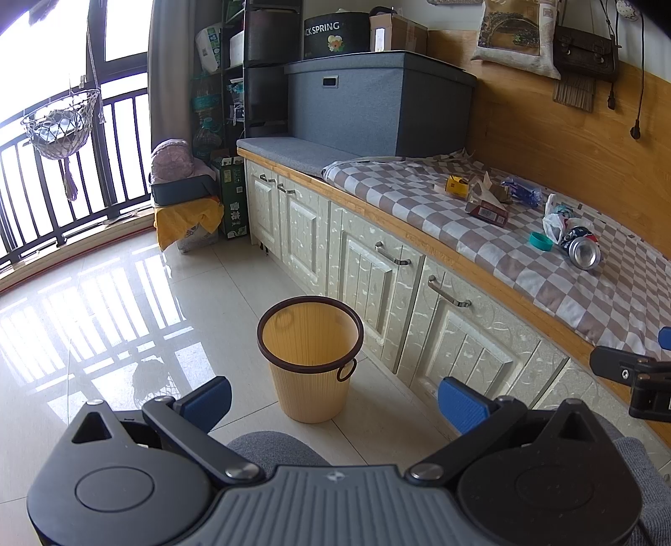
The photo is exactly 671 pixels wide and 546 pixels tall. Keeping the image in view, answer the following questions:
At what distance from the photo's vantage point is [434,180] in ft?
2.428

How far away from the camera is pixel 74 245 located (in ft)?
4.747

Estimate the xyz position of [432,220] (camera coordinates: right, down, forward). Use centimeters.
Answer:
(17.5, -15.4, 52.9)

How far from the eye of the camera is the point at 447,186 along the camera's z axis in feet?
2.042

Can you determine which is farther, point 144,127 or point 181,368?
point 144,127

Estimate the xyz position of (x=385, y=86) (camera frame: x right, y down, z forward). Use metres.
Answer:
(0.146, -0.641, 0.740)

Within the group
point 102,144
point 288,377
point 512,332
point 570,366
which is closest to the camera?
point 570,366

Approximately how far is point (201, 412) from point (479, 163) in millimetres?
1153

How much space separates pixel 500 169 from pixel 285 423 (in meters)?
1.063

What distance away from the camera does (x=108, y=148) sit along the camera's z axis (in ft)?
4.450

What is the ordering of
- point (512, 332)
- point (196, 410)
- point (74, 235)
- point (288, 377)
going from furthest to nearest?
point (74, 235)
point (288, 377)
point (512, 332)
point (196, 410)

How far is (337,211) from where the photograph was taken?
0.825m

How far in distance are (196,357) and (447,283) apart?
2.668 ft

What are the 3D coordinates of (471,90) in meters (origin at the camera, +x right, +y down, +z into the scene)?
(0.472, -0.750, 0.818)

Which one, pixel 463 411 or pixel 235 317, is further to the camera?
pixel 235 317

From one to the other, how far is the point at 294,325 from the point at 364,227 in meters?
0.314

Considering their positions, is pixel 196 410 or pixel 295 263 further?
pixel 295 263

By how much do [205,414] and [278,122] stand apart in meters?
1.490

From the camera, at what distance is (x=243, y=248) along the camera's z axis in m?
1.531

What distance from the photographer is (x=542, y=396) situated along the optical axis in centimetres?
46.4

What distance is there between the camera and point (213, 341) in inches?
40.58

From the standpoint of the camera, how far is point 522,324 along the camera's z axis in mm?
459

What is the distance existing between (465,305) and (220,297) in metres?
0.974
